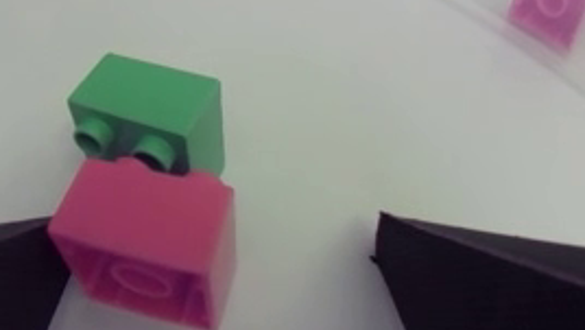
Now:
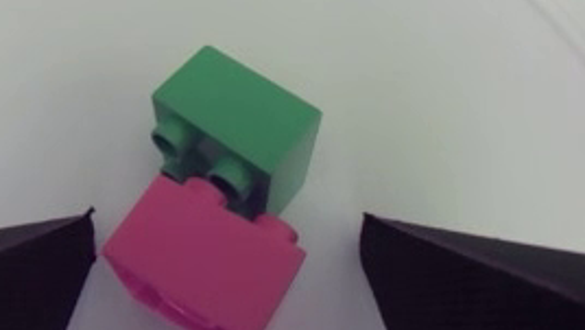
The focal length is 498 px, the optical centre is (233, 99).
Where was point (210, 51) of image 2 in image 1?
[112, 57]
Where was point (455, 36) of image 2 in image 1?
[337, 20]
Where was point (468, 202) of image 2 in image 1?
[387, 149]
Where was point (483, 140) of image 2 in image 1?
[386, 96]
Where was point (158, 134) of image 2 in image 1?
[80, 133]
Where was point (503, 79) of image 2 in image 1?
[391, 44]
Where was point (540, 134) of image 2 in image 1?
[439, 79]
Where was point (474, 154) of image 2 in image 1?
[381, 109]
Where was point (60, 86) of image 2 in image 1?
out of view
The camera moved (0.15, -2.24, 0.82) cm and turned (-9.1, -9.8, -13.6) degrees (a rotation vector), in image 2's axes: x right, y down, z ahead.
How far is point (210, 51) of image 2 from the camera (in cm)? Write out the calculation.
Same point in image 1: (112, 57)
Lens distortion: small
Corrected for the turn = (112, 57) rotated by (9.1, 9.8, 13.6) degrees = (219, -40)
Disparity in y = -40 - 51 = -91 px
Pixels from centre = -40 - 99 = -139 px
Depth = (focal length · move down - pixels from centre · move ahead) / disparity = (498 · (-2.24) - (-139) · 0.82) / (-91) = (-1115.52 - (-113.98)) / (-91) = -1001.54 / (-91) = 11.0 cm
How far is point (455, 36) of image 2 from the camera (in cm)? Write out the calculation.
Same point in image 1: (337, 20)
Lens distortion: too large to triangulate
Depth ≈ 16.4 cm
